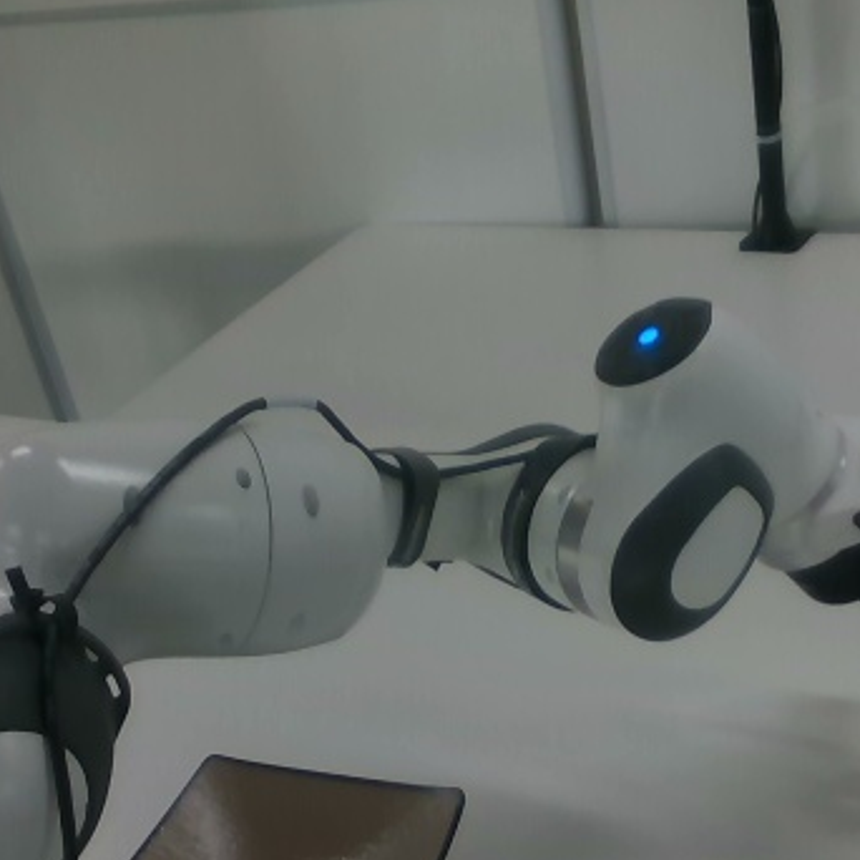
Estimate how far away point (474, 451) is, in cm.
88.8
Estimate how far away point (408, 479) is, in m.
0.83
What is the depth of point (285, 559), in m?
0.65
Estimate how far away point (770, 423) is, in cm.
81.9
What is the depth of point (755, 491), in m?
0.81
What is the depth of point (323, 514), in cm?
66.5
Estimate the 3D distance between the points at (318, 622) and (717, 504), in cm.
23.5
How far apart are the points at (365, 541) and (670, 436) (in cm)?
19.8
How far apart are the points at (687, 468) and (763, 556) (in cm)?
12.6
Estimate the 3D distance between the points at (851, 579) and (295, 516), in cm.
39.9
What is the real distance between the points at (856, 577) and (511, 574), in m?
0.21
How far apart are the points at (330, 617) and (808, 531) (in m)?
0.32
